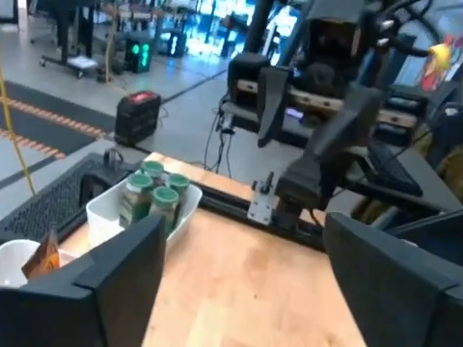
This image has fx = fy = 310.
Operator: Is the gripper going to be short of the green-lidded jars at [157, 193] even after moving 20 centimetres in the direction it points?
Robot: yes
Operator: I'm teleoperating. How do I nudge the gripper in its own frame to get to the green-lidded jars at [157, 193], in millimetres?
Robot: left 108 millimetres; down 151 millimetres; forward 391 millimetres
